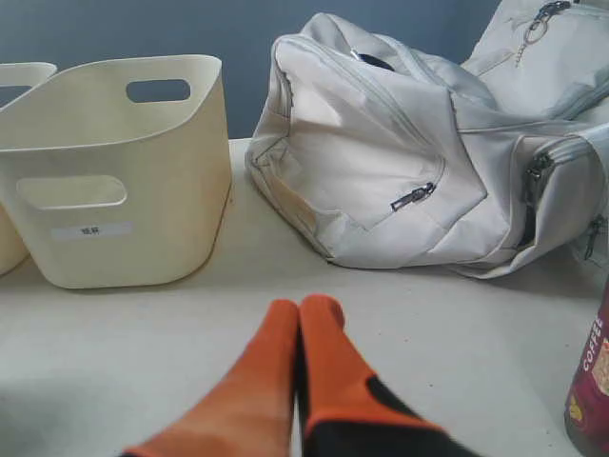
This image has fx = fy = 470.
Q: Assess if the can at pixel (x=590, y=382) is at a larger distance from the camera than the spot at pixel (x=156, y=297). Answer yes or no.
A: no
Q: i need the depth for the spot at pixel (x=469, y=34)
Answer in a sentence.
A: From where the picture was taken, the spot at pixel (x=469, y=34) is about 86.1 cm away.
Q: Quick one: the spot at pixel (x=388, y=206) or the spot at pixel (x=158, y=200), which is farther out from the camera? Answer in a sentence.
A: Of the spot at pixel (x=158, y=200) and the spot at pixel (x=388, y=206), the camera is farther from the spot at pixel (x=388, y=206).
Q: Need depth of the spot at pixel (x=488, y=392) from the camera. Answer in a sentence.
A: From the lens, the spot at pixel (x=488, y=392) is about 30.1 cm away.
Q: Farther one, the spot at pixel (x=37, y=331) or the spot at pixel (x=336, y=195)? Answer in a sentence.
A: Of the spot at pixel (x=37, y=331) and the spot at pixel (x=336, y=195), the one sitting further away is the spot at pixel (x=336, y=195).
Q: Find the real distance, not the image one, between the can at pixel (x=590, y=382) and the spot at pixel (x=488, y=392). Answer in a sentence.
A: The vector from the can at pixel (x=590, y=382) to the spot at pixel (x=488, y=392) has a length of 7.1 cm.
